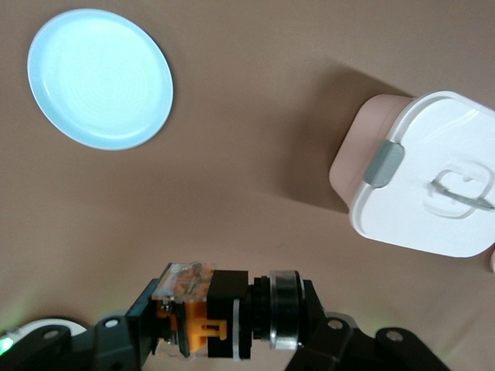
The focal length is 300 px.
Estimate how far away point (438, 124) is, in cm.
40.6
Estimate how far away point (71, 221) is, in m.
0.51
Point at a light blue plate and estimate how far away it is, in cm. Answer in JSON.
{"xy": [100, 77], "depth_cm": 42.3}
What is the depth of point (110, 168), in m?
0.49
